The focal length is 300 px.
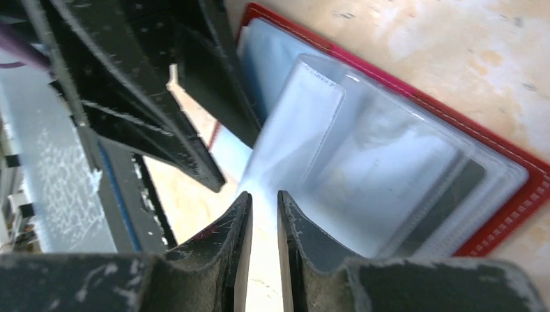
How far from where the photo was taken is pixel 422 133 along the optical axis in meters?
0.112

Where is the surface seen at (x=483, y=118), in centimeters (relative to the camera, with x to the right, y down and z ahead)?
(7.7, -1.4, 11.1)

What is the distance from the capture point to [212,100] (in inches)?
6.92

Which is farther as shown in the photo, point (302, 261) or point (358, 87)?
point (358, 87)

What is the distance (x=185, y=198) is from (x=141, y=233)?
0.341 feet

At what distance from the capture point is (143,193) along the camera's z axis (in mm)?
303

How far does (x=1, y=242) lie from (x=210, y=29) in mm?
976

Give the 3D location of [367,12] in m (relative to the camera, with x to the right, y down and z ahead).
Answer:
(0.041, -0.063, 0.132)

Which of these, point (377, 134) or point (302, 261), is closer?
point (302, 261)

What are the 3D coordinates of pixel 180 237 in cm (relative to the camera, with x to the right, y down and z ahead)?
(-8.6, 7.4, 27.2)

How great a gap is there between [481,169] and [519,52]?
0.041m

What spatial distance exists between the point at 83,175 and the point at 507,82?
45.1cm

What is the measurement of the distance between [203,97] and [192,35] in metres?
0.037

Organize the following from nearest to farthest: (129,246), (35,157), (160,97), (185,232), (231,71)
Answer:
1. (160,97)
2. (231,71)
3. (185,232)
4. (129,246)
5. (35,157)

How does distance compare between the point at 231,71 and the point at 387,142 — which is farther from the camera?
the point at 231,71

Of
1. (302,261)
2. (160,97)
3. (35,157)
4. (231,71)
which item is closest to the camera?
(302,261)

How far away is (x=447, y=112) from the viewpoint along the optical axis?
0.117m

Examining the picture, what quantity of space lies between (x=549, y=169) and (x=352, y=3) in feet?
0.327

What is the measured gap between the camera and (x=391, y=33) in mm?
127

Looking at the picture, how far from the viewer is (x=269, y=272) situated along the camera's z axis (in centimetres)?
20.2

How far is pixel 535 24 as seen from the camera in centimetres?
9.8

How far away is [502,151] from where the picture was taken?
0.352 ft

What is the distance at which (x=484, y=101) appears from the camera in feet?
0.361
